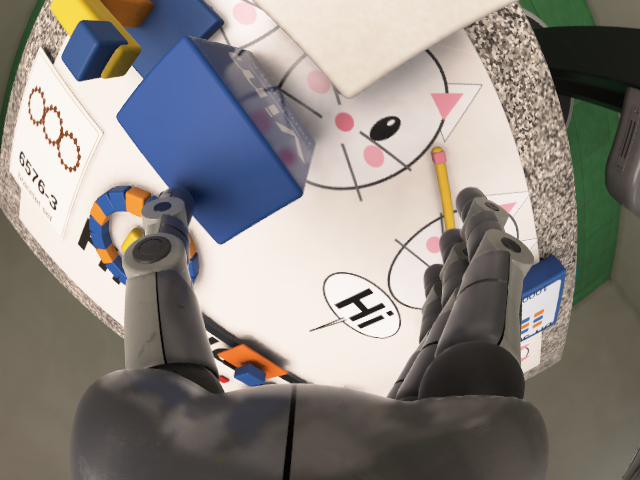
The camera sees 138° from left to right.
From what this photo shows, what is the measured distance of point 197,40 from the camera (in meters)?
0.117

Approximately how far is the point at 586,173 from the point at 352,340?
1.612 m

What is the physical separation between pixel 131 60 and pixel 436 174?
321mm

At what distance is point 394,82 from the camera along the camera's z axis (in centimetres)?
23.6

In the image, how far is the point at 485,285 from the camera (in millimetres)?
63

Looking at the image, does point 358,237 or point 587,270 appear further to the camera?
point 587,270

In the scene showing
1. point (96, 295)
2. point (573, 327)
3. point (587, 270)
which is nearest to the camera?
point (96, 295)

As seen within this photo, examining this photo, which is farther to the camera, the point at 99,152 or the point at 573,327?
the point at 573,327

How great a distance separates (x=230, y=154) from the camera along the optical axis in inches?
5.92

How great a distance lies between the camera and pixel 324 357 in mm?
521

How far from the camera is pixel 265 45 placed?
21.9 cm

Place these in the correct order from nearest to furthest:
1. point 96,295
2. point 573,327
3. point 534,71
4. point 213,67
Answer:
point 213,67 → point 534,71 → point 96,295 → point 573,327

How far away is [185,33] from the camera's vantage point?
0.190m

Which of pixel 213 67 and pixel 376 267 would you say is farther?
pixel 376 267

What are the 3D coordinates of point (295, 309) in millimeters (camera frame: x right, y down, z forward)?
(-41, 117, 435)

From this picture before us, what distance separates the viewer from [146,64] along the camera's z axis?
8.08 inches

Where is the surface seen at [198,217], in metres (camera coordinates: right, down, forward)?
(-0.087, -0.016, 0.177)

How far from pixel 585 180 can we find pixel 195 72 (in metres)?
1.808

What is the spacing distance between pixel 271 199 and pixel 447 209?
0.235 meters

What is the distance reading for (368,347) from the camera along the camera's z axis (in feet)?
1.619

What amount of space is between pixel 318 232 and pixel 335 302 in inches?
5.35

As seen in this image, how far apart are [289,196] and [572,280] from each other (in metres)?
0.632

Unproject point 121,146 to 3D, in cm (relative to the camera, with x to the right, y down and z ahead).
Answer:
(-27.5, -12.9, 27.9)
